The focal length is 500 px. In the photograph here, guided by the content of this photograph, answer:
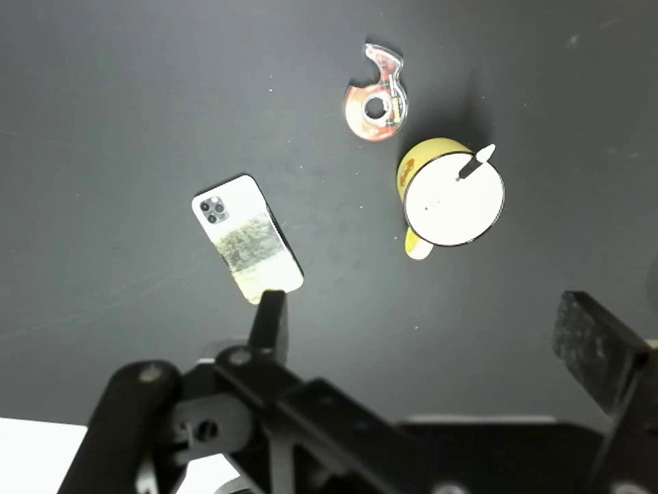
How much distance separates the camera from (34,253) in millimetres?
580

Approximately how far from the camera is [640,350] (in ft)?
0.408

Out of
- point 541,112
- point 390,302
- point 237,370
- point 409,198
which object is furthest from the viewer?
point 390,302

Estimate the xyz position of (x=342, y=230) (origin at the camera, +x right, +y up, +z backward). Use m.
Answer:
(0.016, 0.019, -0.583)

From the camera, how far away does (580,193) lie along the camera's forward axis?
0.576 metres

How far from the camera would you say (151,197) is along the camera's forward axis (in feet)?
1.828

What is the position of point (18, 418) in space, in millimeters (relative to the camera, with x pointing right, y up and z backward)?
(-420, -233, -681)

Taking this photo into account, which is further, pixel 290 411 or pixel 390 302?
pixel 390 302

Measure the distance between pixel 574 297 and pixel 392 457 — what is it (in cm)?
10.0

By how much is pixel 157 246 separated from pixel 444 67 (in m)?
0.371

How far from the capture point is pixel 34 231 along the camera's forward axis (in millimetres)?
569

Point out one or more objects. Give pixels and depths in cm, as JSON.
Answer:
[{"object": "pen", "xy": [478, 162], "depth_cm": 45.8}, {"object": "yellow cup", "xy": [431, 147], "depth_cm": 50.0}]

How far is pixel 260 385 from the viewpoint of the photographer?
10.3 centimetres

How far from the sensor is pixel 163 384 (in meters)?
0.103

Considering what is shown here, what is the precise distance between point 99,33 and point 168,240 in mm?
222

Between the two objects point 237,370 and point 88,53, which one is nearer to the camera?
point 237,370

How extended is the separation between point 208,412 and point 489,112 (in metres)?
0.499

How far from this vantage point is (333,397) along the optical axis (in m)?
0.093
